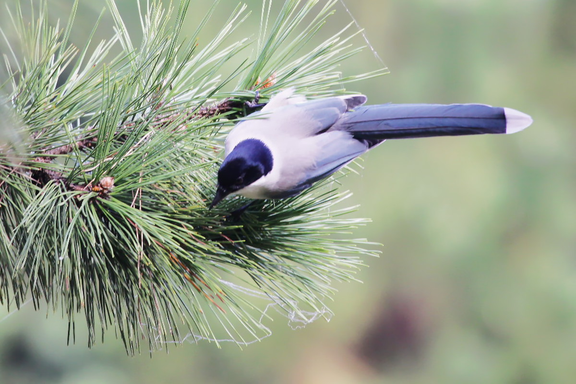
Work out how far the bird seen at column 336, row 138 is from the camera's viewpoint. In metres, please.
0.787 metres

